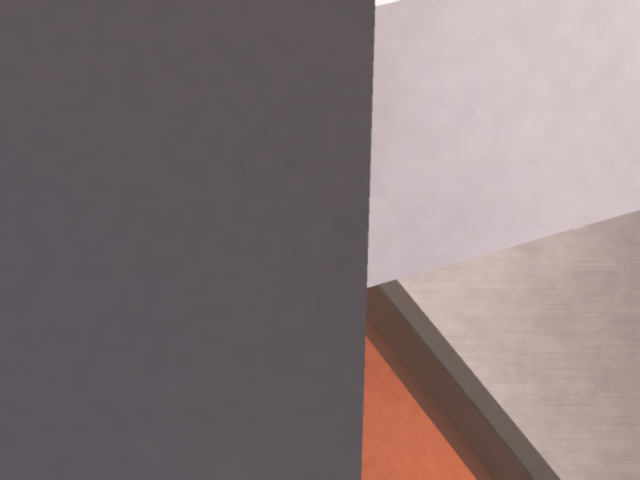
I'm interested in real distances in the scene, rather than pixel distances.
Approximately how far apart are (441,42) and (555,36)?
0.047 metres

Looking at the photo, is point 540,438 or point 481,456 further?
point 540,438

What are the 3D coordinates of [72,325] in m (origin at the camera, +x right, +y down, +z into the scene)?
(-0.080, 0.028, 0.654)

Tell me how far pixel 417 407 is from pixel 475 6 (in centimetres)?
35.6

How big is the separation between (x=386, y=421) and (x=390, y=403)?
1.6 centimetres

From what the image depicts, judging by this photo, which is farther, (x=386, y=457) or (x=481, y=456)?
(x=386, y=457)

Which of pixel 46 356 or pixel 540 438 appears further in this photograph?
pixel 540 438

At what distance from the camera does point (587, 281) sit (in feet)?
4.269

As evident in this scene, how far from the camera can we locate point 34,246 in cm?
63.0

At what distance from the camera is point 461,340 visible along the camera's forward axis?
1252mm

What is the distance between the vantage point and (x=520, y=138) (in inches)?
28.76

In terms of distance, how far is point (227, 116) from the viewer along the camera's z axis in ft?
2.082

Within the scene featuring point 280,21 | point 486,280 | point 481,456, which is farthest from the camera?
point 486,280

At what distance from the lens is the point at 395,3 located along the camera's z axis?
671 mm

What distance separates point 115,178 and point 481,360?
636 mm

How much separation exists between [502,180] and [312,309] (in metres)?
0.093

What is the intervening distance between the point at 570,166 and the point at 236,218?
5.97 inches

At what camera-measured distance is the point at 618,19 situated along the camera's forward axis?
719 millimetres

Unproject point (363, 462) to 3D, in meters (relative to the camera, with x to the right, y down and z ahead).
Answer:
(0.024, 0.120, 1.095)

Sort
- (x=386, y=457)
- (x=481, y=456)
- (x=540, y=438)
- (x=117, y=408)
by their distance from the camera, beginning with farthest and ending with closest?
(x=540, y=438)
(x=386, y=457)
(x=481, y=456)
(x=117, y=408)

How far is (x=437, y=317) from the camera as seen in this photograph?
1270mm

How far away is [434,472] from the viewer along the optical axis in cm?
100.5

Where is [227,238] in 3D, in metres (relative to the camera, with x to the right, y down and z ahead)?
(-0.030, 0.000, 0.663)
